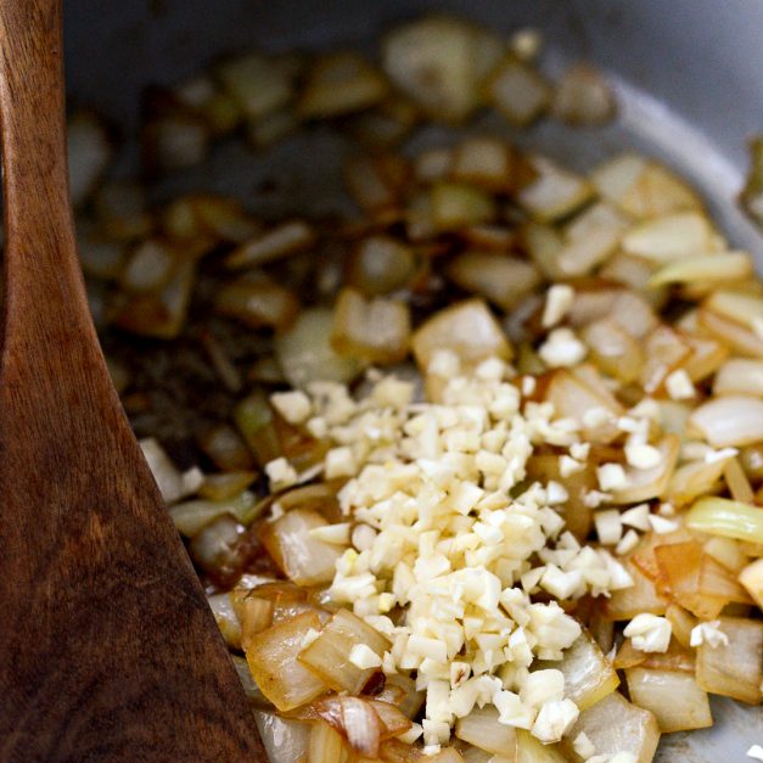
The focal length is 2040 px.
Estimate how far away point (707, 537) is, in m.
0.292
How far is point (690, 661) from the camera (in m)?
0.285
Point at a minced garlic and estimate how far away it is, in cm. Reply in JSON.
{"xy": [461, 542], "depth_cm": 27.6}
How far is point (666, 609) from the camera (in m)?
0.287
